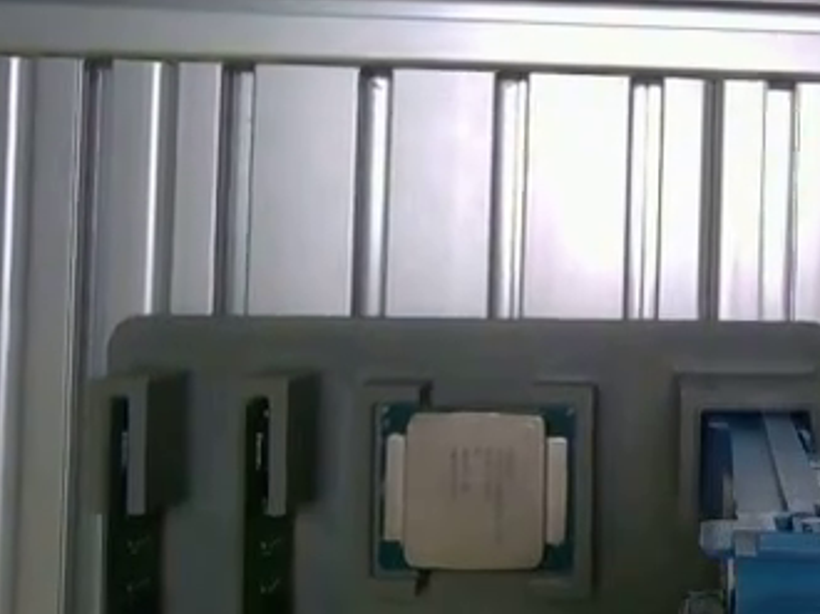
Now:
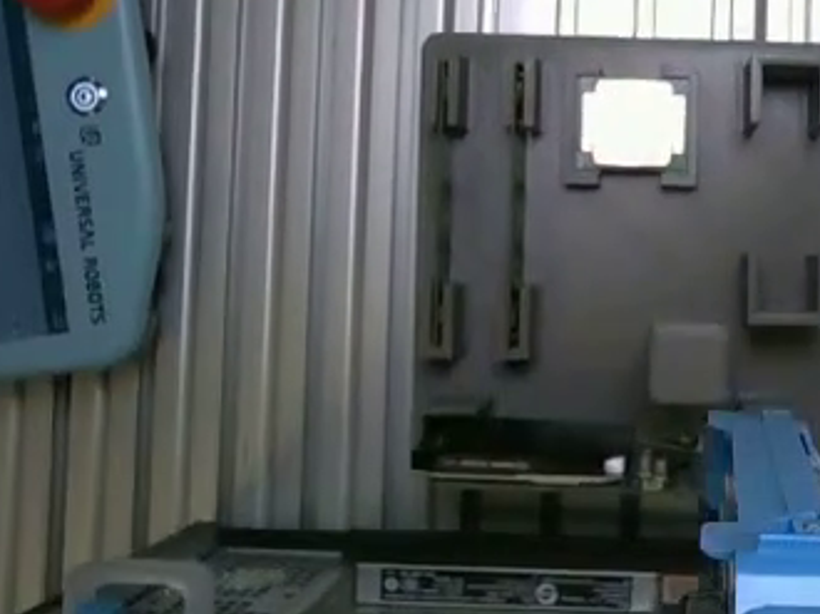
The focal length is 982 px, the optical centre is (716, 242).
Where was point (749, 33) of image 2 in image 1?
[688, 304]
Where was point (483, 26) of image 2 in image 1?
[223, 297]
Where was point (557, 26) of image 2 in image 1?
[355, 295]
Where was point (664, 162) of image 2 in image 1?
[533, 561]
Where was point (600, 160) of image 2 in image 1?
[417, 559]
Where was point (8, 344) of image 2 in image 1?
out of view
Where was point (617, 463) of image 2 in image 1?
out of view
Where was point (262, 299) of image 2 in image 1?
out of view
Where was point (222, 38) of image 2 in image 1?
out of view
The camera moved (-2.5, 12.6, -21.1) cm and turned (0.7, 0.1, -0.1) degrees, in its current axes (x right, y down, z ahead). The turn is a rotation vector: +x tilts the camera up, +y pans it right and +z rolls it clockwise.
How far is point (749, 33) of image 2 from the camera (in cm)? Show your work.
In image 1: (688, 304)
Lens distortion: small
Corrected for the turn = (688, 304) rotated by (-0.7, -0.1, 0.1) degrees = (686, 316)
Disparity in y = 316 - 33 = 283 px
Pixels from centre = 316 - 242 = 74 px
Depth = (focal length · move down - pixels from centre · move ahead) / disparity = (982 · 12.6 - 74 · (-21.1)) / 283 = (12373.2 - (-1561.4)) / 283 = 13934.6 / 283 = 49.2 cm
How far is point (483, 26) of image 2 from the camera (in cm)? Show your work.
In image 1: (223, 297)
Lens distortion: small
Corrected for the turn = (223, 297) rotated by (-0.7, -0.1, 0.1) degrees = (220, 308)
Disparity in y = 308 - 26 = 282 px
Pixels from centre = 308 - 242 = 66 px
Depth = (focal length · move down - pixels from centre · move ahead) / disparity = (982 · 12.6 - 66 · (-21.1)) / 282 = (12373.2 - (-1392.6)) / 282 = 13765.8 / 282 = 48.8 cm
